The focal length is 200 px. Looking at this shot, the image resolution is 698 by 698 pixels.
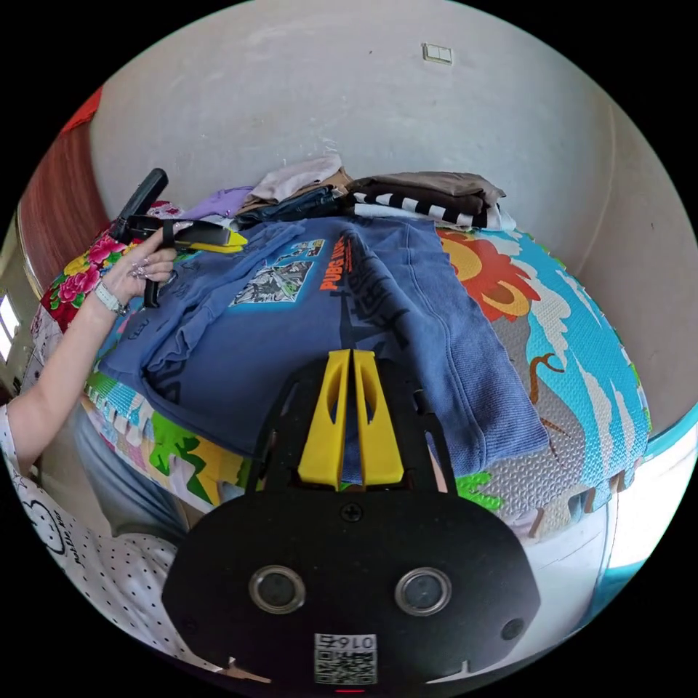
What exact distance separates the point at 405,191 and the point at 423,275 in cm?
30.3

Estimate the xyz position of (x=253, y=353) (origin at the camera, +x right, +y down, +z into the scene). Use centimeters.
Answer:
(-10.1, -0.2, 20.1)

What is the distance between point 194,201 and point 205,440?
3.642 feet

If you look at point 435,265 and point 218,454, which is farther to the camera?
point 435,265

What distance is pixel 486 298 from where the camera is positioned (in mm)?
218

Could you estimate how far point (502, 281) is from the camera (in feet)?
0.785

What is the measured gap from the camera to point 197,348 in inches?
8.57

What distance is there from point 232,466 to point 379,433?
142mm

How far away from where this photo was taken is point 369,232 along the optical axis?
353mm

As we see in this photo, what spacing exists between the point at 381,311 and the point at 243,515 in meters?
0.187

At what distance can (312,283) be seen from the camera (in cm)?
26.8

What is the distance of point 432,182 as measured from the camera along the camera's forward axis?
366 millimetres

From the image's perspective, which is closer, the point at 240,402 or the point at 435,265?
the point at 240,402

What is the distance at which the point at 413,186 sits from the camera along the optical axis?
1.180 ft

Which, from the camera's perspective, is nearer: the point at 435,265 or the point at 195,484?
the point at 195,484

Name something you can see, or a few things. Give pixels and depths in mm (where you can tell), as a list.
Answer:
- brightly printed foam play mat [582, 407]
- printed graphic [278, 283]: 276 mm

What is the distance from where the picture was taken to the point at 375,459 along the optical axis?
6.4cm

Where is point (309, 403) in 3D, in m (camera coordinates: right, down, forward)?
(-0.017, 0.020, 0.084)
